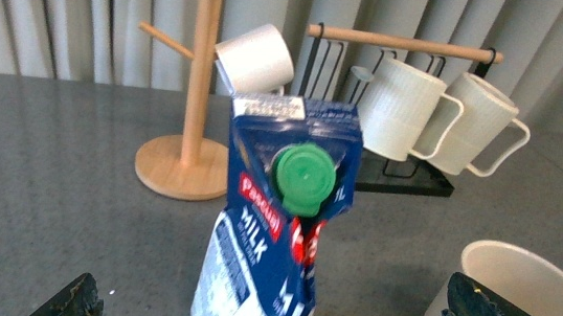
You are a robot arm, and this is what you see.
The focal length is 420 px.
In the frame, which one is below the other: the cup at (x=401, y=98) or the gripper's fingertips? the gripper's fingertips
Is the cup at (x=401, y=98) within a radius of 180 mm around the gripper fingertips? no
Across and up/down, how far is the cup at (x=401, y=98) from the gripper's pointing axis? right by 177 mm / down by 67 mm
